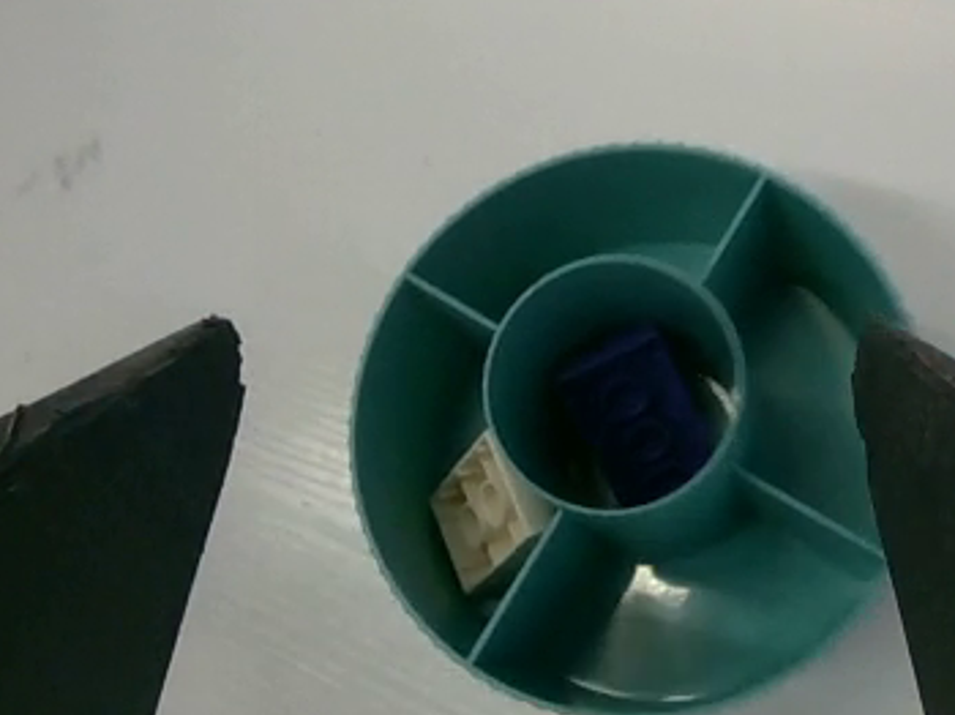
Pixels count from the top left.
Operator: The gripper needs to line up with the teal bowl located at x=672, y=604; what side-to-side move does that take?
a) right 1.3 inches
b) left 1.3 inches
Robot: a)
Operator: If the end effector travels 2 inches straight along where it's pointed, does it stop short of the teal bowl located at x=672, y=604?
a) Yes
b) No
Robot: b)
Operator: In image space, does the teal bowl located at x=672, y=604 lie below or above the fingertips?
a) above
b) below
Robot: b)
